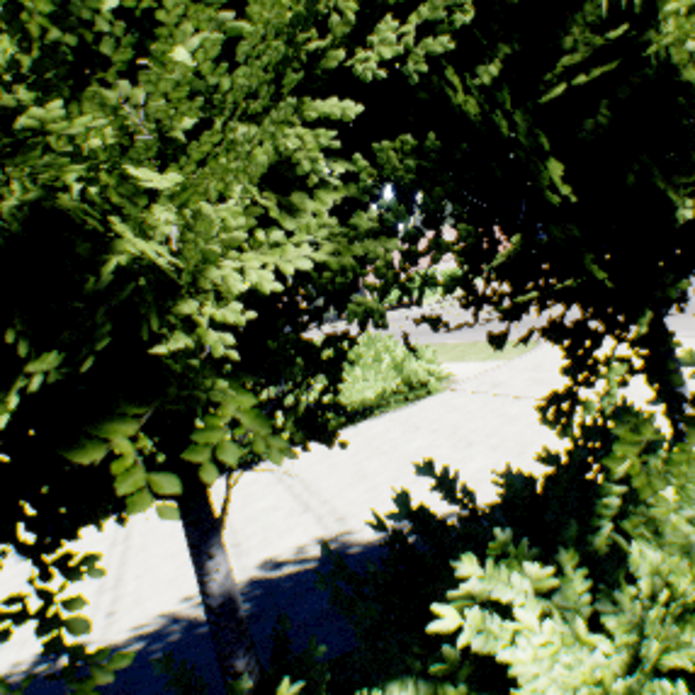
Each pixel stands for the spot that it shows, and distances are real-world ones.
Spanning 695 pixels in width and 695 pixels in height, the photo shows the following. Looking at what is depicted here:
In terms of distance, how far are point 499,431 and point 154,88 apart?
10180mm

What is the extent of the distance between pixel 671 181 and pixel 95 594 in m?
9.31

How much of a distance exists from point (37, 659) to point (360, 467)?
5142 millimetres

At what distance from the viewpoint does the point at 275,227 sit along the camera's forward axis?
291 centimetres

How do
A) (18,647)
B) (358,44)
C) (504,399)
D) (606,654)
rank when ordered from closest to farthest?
(358,44)
(606,654)
(18,647)
(504,399)

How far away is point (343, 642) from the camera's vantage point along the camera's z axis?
21.6ft

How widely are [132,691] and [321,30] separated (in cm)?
586

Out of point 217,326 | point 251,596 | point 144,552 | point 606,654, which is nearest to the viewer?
point 217,326

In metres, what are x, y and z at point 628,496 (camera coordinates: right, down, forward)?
(1.35, 0.68, 3.87)

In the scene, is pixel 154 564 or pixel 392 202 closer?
pixel 392 202

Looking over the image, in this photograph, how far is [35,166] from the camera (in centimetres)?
226

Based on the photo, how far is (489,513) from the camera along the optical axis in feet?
14.1

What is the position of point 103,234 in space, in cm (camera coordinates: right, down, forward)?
(-76, -37, 246)

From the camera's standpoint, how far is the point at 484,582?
3469 millimetres

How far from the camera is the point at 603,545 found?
3.76 metres

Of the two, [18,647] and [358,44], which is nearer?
[358,44]

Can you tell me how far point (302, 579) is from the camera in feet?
27.5

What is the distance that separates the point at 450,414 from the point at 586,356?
11.1 metres

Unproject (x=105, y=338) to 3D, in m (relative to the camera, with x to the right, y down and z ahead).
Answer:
(-0.70, -0.05, 2.35)

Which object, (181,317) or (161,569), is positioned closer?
(181,317)

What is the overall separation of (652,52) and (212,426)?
230 cm

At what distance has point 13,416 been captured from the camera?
2601mm

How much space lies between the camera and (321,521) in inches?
403
